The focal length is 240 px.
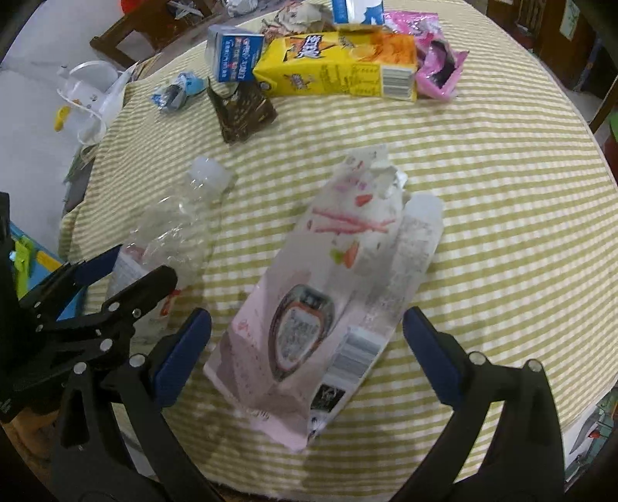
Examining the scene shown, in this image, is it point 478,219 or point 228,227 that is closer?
point 478,219

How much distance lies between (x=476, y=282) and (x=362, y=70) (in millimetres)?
160

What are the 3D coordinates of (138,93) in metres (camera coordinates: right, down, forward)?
(-0.320, -0.281, 0.296)

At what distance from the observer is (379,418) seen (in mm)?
109

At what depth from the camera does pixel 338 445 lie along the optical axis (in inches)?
4.36

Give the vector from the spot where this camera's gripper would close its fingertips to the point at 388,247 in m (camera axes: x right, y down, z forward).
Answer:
(0.036, -0.034, -0.025)

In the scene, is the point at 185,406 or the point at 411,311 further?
the point at 185,406

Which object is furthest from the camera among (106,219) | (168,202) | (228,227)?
(106,219)

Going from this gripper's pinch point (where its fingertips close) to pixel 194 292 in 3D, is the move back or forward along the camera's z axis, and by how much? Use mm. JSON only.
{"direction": "forward", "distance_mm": 34}

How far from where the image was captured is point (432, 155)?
138 mm

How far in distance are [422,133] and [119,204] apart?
0.33 m

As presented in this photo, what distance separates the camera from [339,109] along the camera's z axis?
16.5 centimetres

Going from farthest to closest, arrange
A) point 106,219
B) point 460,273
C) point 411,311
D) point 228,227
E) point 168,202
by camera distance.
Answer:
1. point 106,219
2. point 228,227
3. point 168,202
4. point 460,273
5. point 411,311

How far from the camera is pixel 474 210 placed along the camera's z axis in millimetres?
122

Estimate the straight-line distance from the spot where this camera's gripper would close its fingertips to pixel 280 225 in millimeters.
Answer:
57

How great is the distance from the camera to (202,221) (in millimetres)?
155

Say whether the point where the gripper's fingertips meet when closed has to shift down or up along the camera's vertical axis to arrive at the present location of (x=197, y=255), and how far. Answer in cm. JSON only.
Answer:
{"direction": "up", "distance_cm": 2.7}

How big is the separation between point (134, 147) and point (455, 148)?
14.48 inches

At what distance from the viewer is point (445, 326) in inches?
4.48

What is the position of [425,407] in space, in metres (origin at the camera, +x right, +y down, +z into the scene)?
(0.071, 0.099, 0.103)

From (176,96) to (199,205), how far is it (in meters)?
0.17

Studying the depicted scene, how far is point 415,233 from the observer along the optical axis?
10.8 cm

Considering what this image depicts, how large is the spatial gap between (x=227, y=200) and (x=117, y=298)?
0.11 metres

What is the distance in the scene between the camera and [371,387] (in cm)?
11.5

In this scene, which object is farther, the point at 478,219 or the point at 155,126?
the point at 155,126

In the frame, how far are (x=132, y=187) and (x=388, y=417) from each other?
330mm

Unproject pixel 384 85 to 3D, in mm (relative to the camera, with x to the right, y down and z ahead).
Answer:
(58, -116, 142)
